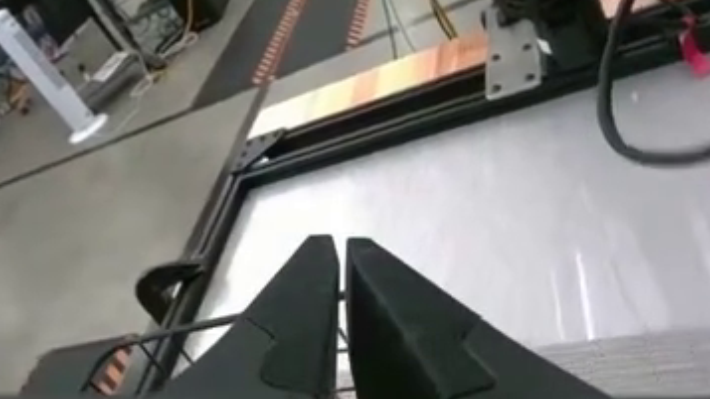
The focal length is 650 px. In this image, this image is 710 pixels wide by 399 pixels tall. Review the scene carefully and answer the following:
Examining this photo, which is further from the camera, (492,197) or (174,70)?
(174,70)

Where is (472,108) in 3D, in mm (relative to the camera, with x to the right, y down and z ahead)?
(105, -85, 601)

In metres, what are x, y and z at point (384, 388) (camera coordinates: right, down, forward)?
(0.003, 0.023, 0.081)

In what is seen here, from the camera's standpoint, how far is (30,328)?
2.42 m

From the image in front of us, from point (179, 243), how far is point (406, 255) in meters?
1.98

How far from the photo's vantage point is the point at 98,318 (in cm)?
224.8

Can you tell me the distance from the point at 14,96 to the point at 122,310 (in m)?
3.46

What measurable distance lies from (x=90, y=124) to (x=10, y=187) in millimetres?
630

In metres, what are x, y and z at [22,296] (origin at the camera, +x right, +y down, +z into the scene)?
(-1.419, 0.419, 2.640)

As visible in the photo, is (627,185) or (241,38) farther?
(241,38)

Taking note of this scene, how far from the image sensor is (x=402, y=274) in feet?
0.30

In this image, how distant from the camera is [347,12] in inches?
127.88

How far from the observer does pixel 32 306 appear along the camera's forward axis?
254.3 cm

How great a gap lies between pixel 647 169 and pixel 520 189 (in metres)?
0.09

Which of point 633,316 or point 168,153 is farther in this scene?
point 168,153

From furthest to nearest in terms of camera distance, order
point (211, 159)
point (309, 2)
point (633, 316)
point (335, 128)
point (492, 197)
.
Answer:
point (309, 2) → point (211, 159) → point (335, 128) → point (492, 197) → point (633, 316)

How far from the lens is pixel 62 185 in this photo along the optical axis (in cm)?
336.5

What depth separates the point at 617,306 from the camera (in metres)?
0.41

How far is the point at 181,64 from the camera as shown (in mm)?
3924

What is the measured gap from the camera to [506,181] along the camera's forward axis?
1.734ft

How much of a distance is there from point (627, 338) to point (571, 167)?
157mm

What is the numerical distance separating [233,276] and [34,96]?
5038mm

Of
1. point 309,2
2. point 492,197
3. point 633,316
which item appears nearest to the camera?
point 633,316
